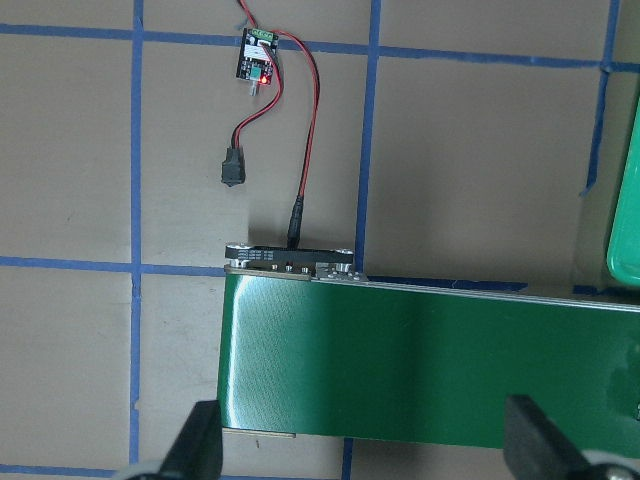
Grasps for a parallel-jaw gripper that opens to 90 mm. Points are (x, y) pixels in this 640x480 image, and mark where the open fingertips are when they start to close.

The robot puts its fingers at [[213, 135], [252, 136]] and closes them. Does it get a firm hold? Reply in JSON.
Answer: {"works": false, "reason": "misses"}

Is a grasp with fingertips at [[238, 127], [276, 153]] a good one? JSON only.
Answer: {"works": false, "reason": "misses"}

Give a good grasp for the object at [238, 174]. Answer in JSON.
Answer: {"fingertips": [[214, 167], [253, 166]]}

